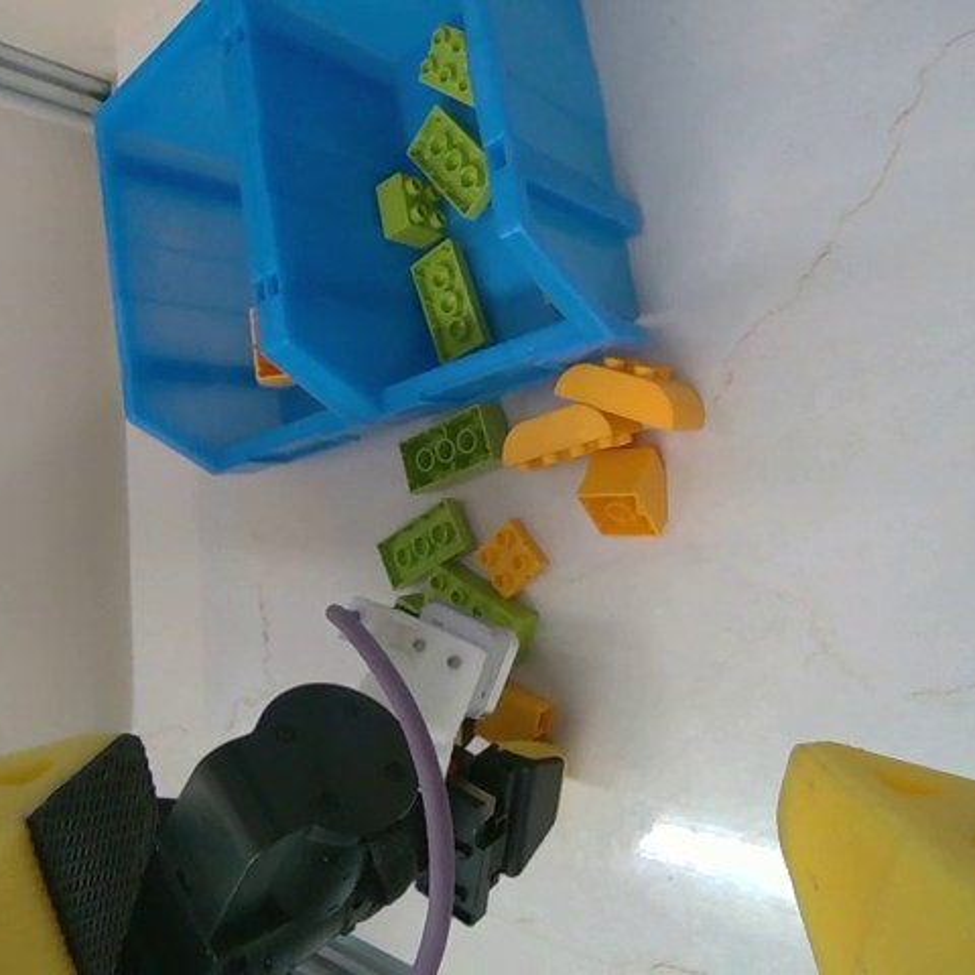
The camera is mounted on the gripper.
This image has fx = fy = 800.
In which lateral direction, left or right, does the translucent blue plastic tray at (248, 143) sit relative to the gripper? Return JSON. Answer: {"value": "left"}
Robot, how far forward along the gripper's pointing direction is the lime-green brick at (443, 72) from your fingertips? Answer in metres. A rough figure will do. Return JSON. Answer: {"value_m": 0.42}
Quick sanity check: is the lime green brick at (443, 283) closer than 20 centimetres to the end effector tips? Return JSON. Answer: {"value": false}
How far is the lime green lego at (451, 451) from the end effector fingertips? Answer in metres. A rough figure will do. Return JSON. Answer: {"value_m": 0.36}
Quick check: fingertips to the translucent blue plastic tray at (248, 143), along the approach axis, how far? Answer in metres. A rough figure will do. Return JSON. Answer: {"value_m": 0.37}
